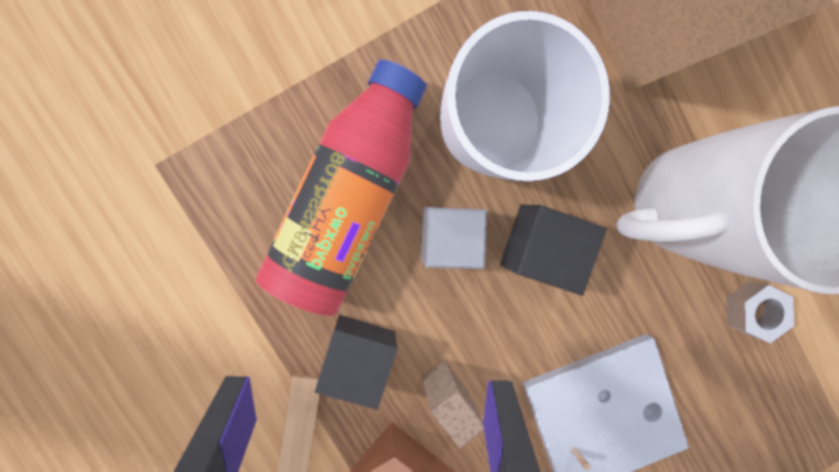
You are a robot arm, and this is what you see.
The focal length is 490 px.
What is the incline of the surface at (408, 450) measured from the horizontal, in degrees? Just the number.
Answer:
90
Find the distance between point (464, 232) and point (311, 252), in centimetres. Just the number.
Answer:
8
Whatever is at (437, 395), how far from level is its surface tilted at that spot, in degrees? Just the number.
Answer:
90
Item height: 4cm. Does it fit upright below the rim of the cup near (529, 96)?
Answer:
Yep
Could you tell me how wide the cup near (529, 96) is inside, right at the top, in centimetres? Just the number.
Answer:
7
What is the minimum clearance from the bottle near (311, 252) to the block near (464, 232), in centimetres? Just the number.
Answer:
2
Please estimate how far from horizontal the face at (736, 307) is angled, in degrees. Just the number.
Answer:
90
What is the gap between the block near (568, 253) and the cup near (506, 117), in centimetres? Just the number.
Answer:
2
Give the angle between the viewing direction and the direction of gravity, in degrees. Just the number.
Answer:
7
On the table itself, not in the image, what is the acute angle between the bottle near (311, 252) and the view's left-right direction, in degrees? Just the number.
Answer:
64
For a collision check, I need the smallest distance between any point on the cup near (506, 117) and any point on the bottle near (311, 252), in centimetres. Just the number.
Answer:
1
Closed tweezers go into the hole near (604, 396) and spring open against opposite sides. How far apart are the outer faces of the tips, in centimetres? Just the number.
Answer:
1
